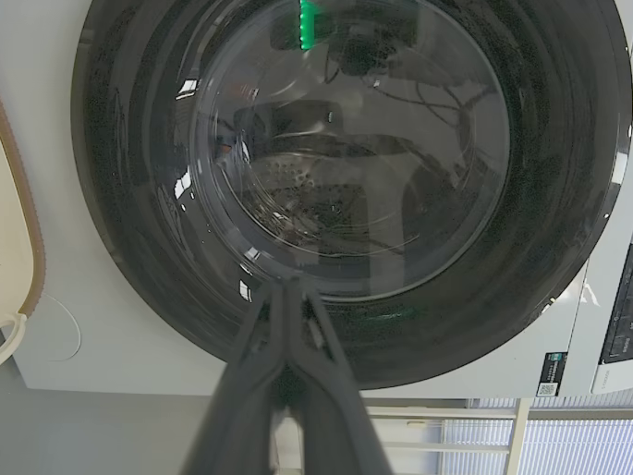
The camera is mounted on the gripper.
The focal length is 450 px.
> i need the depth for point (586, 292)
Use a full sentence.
Measured from the camera, point (586, 292) is 0.434 meters away.
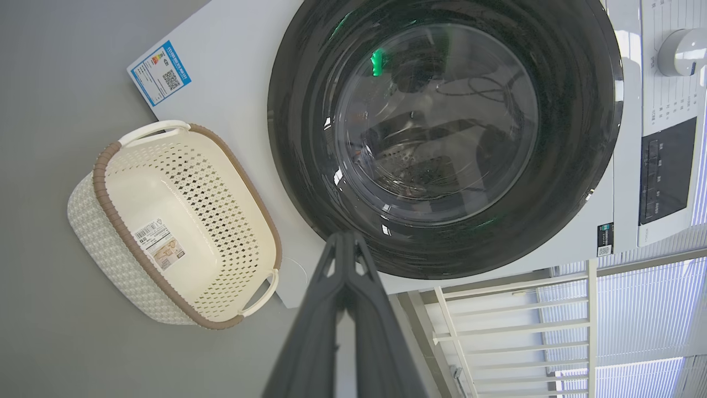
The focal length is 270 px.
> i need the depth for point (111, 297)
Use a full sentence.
Measured from the camera, point (111, 297) is 0.356 meters away.
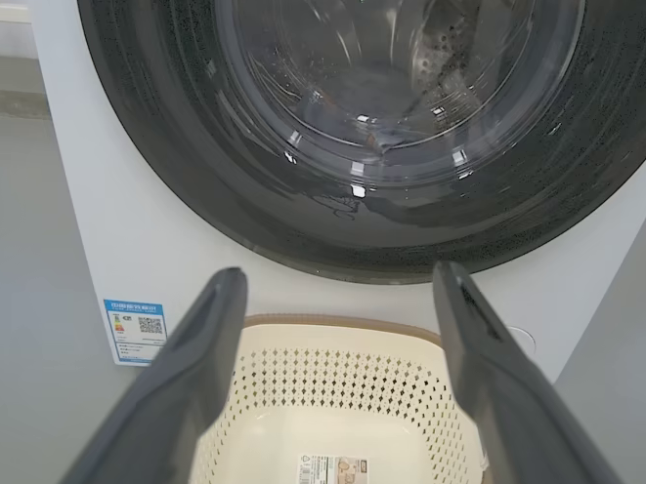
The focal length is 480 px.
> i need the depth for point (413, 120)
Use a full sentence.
Measured from the camera, point (413, 120) is 0.421 meters away.
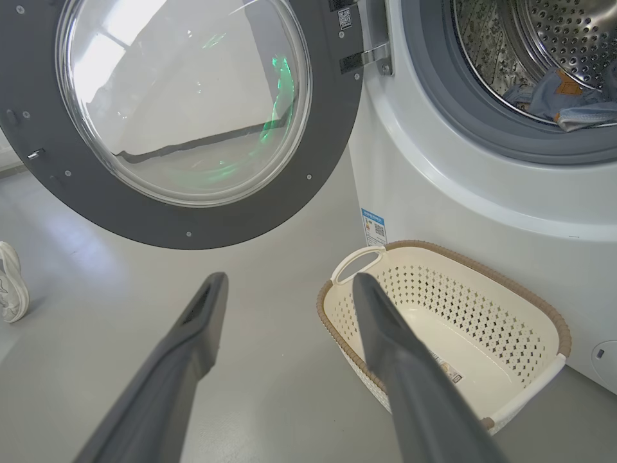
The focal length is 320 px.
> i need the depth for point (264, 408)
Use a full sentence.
Measured from the camera, point (264, 408) is 0.505 meters away.
